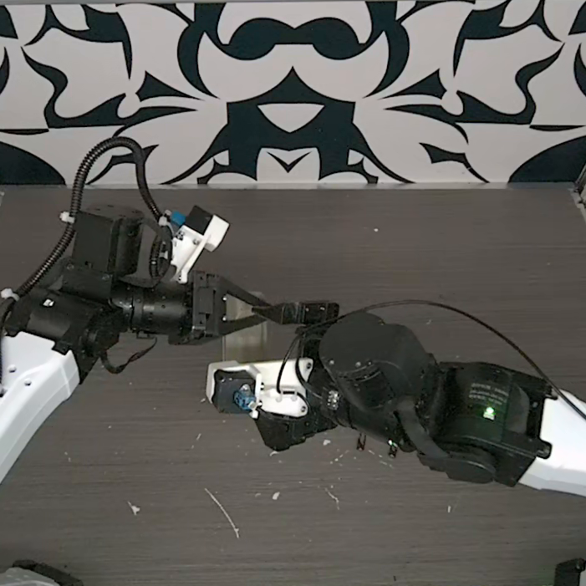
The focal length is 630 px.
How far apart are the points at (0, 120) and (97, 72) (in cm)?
21.2
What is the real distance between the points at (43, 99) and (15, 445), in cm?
79.1
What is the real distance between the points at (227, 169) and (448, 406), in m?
0.83
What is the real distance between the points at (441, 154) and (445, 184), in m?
0.08
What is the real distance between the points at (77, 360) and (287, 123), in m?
0.74
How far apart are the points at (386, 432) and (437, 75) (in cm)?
77.0
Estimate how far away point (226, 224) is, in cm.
70.4
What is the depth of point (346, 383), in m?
0.47
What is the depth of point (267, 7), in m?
0.99
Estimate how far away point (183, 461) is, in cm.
89.2
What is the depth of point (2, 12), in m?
1.00
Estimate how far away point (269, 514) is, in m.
0.85
